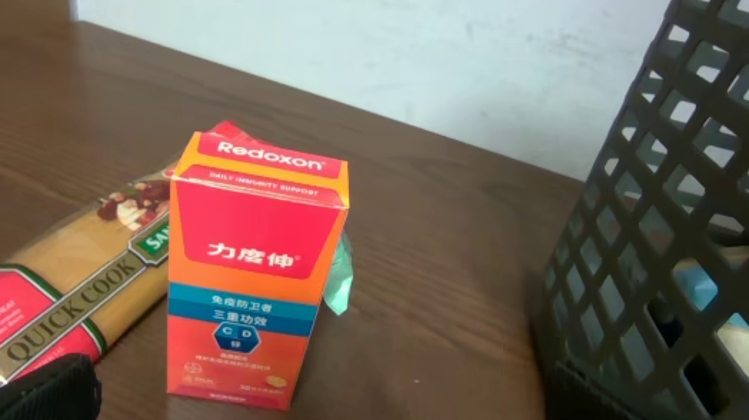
In which lateral direction, left or right, does the orange Redoxon box at column 259, row 197 sit relative to the gripper? -> Left for the orange Redoxon box at column 259, row 197.
What's the forward offset of the orange Redoxon box at column 259, row 197 from the fingertips along the tool axis? -> 9.0 cm ahead.
